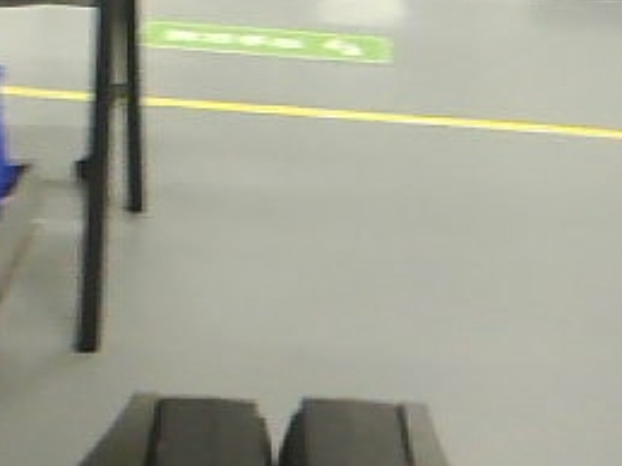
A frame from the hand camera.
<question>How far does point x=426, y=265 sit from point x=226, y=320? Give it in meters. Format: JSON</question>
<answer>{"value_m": 0.46}</answer>
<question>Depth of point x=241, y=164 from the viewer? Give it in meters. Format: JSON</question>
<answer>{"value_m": 2.72}</answer>
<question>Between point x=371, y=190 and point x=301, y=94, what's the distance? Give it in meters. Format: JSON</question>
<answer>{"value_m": 0.67}</answer>
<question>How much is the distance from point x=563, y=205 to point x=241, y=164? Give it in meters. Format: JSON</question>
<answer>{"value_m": 0.72}</answer>
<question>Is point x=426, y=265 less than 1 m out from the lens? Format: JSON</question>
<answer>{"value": false}</answer>
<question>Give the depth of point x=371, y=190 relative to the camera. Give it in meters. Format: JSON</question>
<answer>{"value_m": 2.62}</answer>
